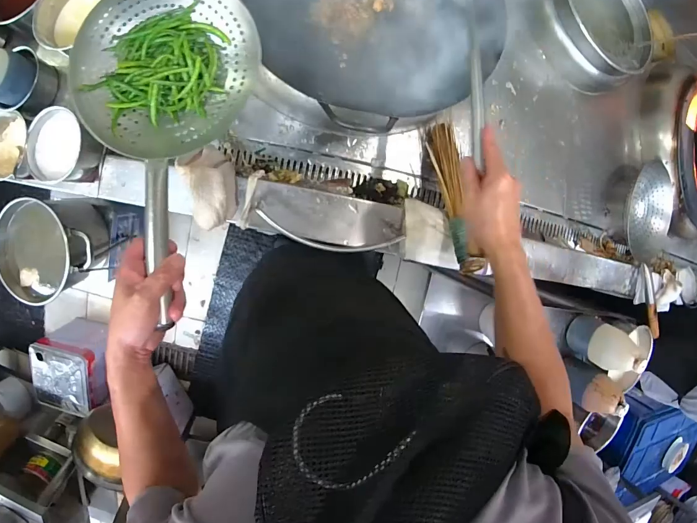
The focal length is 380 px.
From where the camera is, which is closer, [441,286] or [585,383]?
[585,383]

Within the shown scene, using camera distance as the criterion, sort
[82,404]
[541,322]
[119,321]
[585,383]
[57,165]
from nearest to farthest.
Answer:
[119,321] → [541,322] → [57,165] → [585,383] → [82,404]

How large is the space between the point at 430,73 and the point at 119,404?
0.606m

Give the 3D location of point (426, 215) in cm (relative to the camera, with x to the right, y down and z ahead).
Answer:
(13.6, -7.8, 65.0)

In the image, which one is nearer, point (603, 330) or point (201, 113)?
point (201, 113)

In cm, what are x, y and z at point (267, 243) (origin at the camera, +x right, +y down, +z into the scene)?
(-29.7, -6.3, 137.4)

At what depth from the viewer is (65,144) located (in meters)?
0.462

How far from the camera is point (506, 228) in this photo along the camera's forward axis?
1.381ft

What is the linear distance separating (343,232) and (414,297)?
836 millimetres

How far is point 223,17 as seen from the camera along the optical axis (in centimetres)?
38.9

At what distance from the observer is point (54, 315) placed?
124.9cm

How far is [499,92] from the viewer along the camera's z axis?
0.715 meters

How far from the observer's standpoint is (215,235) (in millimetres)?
1383

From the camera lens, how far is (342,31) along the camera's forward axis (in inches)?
22.31

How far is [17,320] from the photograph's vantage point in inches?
47.95

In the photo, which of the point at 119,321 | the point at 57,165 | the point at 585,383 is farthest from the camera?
the point at 585,383

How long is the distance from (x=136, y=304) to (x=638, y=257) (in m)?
1.151

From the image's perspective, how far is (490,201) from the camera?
42.5cm

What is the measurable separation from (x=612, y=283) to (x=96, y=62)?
112.8 cm

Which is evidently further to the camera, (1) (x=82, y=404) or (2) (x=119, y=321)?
(1) (x=82, y=404)

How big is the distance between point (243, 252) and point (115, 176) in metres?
0.832

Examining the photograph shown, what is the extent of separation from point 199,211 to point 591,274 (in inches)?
33.48

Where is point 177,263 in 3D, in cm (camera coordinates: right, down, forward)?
(-18.3, 0.5, 38.2)
